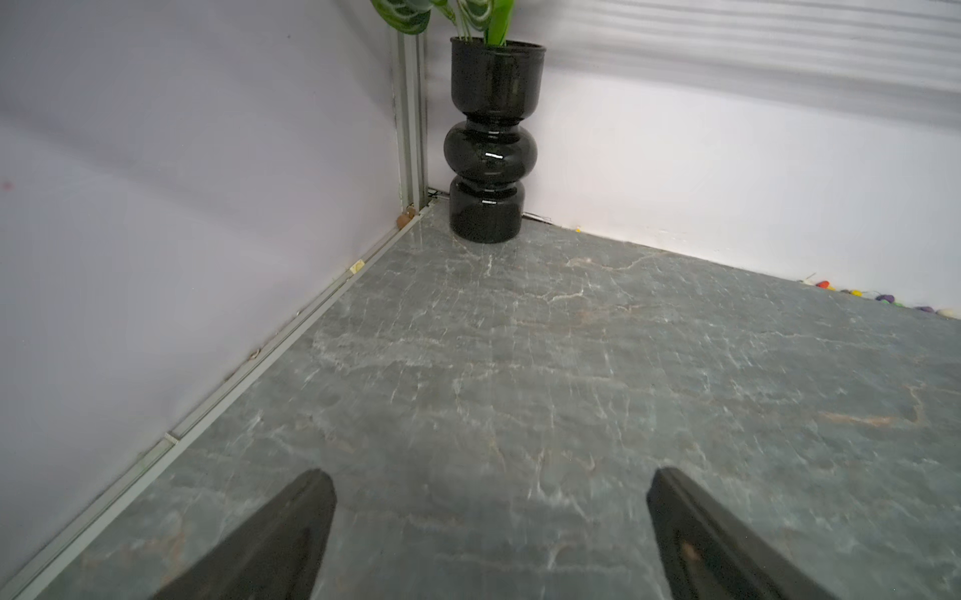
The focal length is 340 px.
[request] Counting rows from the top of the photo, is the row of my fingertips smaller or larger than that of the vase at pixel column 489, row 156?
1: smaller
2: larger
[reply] 2: larger
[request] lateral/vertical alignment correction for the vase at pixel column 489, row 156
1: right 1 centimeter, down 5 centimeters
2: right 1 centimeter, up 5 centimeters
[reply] 2: right 1 centimeter, up 5 centimeters
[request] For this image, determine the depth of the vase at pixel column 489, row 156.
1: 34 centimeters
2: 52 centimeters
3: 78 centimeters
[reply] 1: 34 centimeters
